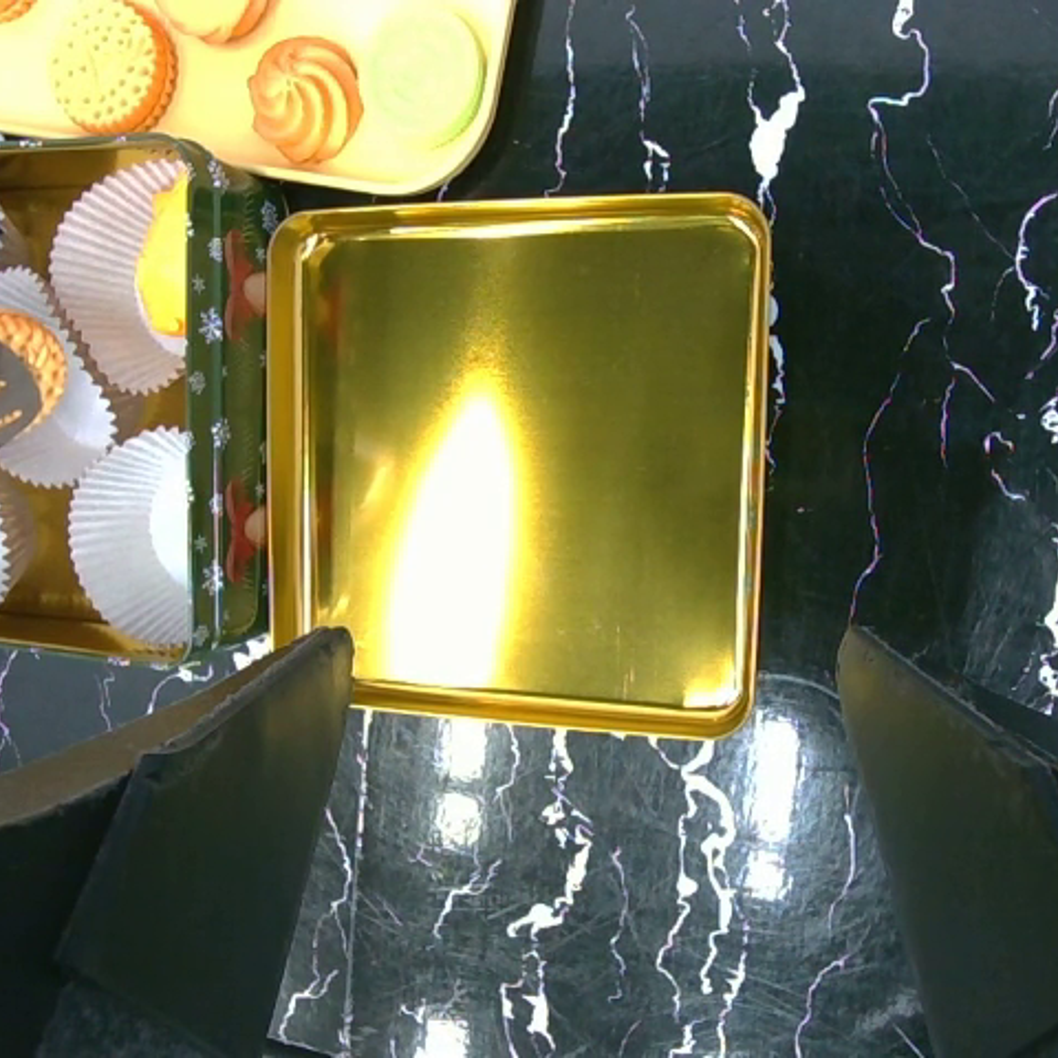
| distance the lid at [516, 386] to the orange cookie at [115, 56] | 0.189 meters |
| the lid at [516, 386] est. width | 0.172 meters |
